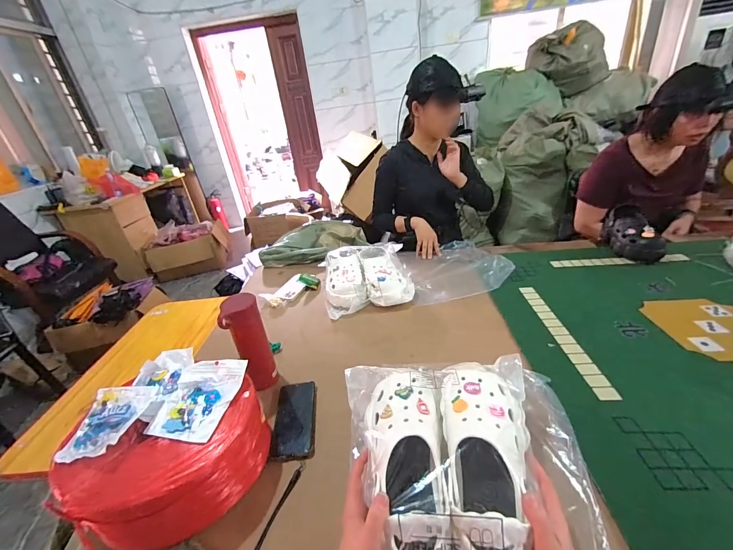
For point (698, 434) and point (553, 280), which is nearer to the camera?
point (698, 434)

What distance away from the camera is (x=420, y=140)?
1.286 m

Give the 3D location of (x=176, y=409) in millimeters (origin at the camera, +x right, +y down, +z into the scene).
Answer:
(-308, 218, 523)

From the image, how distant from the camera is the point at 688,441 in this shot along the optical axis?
516 millimetres

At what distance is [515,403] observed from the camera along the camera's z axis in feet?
1.693

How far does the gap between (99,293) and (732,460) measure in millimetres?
2343

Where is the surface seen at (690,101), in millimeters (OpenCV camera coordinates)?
(1174, -628, 1169)

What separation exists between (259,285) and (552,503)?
3.306 feet

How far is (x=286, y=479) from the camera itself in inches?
21.50

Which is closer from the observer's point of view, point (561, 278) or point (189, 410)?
point (189, 410)

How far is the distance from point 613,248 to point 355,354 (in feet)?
3.248

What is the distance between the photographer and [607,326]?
0.797 meters

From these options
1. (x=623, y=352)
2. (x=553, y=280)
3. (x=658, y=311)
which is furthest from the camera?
(x=553, y=280)

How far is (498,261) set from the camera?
107.9 centimetres

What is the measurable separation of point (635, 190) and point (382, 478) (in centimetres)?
154.0

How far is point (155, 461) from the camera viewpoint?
44.1 centimetres

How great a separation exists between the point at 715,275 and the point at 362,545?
1.242m

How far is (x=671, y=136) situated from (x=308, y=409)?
166.8 cm

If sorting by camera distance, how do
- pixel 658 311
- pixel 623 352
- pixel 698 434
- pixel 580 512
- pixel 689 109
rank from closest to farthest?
1. pixel 580 512
2. pixel 698 434
3. pixel 623 352
4. pixel 658 311
5. pixel 689 109

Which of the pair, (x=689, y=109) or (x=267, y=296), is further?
(x=689, y=109)

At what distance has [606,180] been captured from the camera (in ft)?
4.505

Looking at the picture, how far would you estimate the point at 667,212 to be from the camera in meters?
1.422

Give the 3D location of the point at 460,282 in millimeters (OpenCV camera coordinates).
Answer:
(304, 25, 1040)
